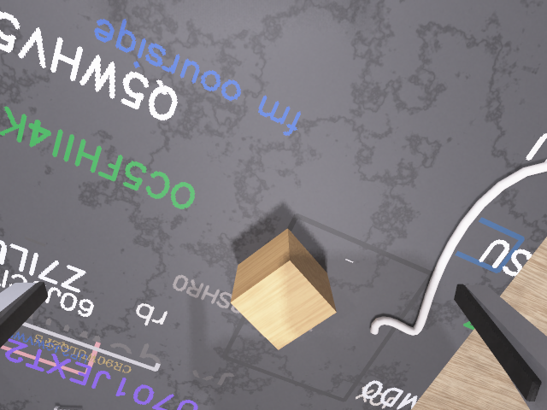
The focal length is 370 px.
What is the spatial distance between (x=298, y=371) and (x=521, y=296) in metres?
0.960

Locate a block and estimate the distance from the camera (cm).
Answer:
(283,290), 22.0 cm

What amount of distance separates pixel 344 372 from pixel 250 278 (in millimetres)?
132

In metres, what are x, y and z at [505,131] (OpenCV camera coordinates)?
(0.144, -0.045, 0.232)

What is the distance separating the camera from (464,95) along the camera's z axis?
0.224 meters

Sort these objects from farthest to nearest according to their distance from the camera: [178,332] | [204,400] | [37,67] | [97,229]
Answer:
[204,400]
[178,332]
[97,229]
[37,67]

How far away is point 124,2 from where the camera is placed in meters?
0.209

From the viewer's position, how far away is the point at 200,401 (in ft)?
1.021

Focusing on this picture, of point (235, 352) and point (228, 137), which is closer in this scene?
point (228, 137)

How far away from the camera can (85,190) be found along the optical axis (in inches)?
9.75

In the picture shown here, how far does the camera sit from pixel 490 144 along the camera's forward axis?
0.234 m

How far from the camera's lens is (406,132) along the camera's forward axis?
0.763 ft

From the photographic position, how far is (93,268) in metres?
0.268

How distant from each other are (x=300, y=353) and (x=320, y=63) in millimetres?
212

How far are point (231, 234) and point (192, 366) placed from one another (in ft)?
0.399

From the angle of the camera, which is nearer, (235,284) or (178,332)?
(235,284)

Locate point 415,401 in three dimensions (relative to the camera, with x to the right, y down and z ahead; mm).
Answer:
(117, 162, 309)

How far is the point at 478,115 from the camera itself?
0.228 metres
